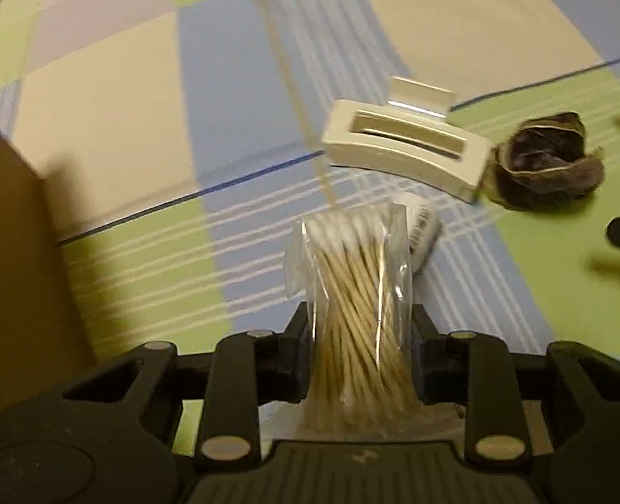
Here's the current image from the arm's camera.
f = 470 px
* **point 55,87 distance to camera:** 31.2 cm
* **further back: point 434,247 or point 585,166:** point 434,247
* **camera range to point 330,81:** 28.3 cm
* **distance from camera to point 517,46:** 28.2 cm
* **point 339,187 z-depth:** 25.4 cm
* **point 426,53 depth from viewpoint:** 28.5 cm
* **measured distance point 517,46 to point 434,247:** 16.9 cm
